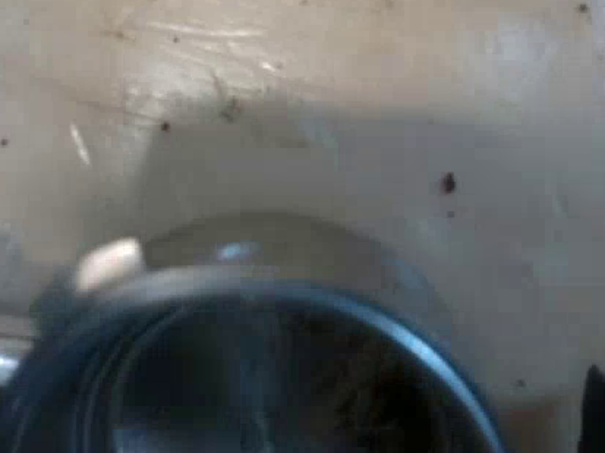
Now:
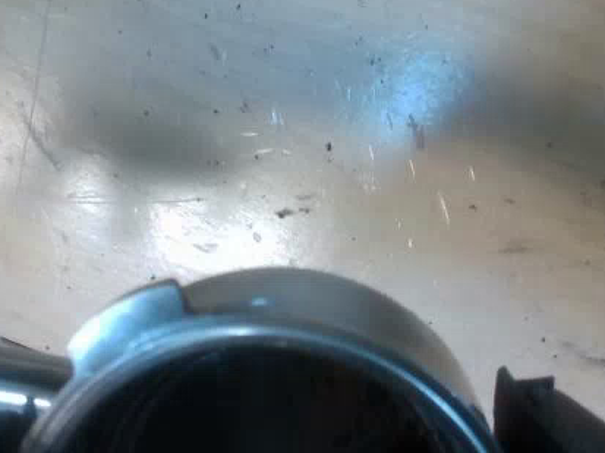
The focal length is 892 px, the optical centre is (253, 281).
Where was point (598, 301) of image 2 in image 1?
out of view
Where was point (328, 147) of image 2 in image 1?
[450, 181]
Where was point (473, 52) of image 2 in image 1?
out of view
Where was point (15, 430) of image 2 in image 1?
on the gripper
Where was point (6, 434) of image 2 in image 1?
on the gripper
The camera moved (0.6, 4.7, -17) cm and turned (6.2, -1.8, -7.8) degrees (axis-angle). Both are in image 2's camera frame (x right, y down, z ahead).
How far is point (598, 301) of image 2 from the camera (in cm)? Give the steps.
Same point in image 1: out of view, so can't triangulate
Depth ~ 27.7 cm
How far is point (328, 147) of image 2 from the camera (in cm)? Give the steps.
Same point in image 1: (450, 181)
Lens distortion: small
Corrected for the turn = (450, 181) rotated by (-6.2, 1.8, 7.8) degrees = (484, 307)
Disparity in y = 307 - 147 = 160 px
Pixels from centre = 307 - 281 = 26 px
Depth = (focal length * move down - pixels from centre * move ahead) / disparity = (892 * 4.7 - 26 * (-17)) / 160 = (4192.4 - (-442)) / 160 = 4634.4 / 160 = 29.0 cm
